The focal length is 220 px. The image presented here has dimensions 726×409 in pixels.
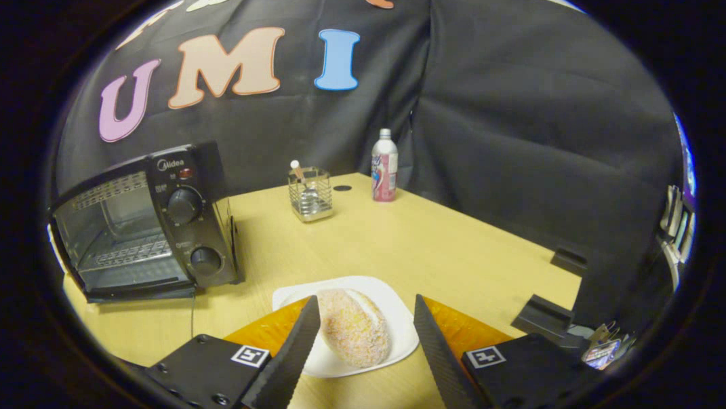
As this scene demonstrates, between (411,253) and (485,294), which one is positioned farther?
(411,253)

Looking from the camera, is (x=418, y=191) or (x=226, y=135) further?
(x=418, y=191)

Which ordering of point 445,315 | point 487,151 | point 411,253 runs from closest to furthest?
1. point 445,315
2. point 411,253
3. point 487,151

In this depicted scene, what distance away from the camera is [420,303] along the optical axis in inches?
4.83

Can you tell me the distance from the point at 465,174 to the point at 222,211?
833mm

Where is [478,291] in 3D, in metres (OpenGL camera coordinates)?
(0.138, -0.120, -0.220)

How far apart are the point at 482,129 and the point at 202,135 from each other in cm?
94.6

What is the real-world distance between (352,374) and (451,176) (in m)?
0.883

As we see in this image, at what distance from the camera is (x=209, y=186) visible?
19.0cm

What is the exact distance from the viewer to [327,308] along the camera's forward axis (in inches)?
6.83

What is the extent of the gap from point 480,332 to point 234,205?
64.5 centimetres

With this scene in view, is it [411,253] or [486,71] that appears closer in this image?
[411,253]

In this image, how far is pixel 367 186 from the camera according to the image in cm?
69.9

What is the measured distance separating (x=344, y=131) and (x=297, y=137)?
168 mm

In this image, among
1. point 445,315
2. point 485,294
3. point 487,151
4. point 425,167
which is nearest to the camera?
point 445,315

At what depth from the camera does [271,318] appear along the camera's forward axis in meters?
0.102

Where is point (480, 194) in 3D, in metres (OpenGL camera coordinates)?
(0.458, 0.050, -0.779)

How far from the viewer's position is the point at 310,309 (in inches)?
4.79

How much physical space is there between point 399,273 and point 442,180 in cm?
73.4

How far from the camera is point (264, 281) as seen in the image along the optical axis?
0.264m

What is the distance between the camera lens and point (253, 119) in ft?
1.882

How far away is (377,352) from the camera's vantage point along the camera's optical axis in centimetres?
13.9

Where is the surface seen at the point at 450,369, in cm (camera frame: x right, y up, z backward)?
(3.2, -7.2, -5.6)
